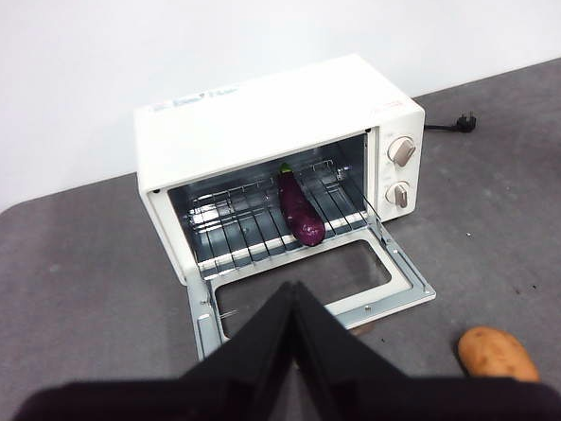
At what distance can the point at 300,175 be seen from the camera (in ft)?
2.407

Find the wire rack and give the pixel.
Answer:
(242, 223)

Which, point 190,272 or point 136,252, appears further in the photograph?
point 136,252

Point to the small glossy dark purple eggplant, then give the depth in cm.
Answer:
(301, 210), 55.4 cm

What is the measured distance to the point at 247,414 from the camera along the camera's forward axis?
0.224 ft

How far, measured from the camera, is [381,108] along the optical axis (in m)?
0.542

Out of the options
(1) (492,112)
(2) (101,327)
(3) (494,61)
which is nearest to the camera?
(2) (101,327)

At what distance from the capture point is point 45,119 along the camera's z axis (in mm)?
780

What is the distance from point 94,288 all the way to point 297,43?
0.560 meters

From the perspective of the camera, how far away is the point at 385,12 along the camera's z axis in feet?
2.715

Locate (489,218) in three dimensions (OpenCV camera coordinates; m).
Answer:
(0.324, 0.012, 0.659)

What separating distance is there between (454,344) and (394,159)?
0.797 ft

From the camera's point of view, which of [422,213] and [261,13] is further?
[261,13]

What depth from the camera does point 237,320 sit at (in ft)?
1.922

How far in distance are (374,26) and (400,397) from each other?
890 millimetres

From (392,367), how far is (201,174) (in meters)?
0.432

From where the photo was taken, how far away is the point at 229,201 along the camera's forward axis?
708 mm

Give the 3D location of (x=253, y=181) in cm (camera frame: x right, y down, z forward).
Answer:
(-4.7, -5.0, 72.9)

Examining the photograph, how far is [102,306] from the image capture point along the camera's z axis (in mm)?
636
